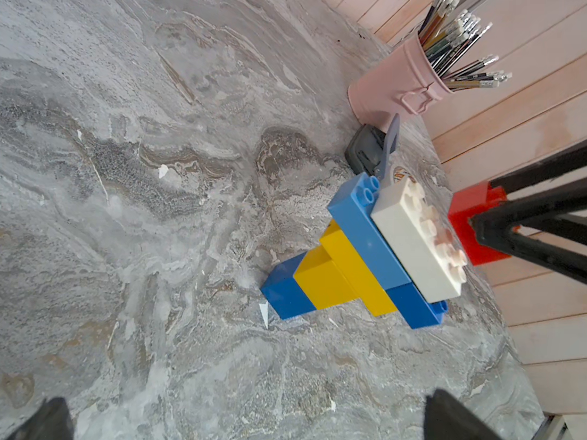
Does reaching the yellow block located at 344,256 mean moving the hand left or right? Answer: right
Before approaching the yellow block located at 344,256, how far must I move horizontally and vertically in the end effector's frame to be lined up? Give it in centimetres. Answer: right 6.1 cm and down 4.2 cm
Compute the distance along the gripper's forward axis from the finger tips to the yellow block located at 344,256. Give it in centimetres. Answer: about 12.7 cm
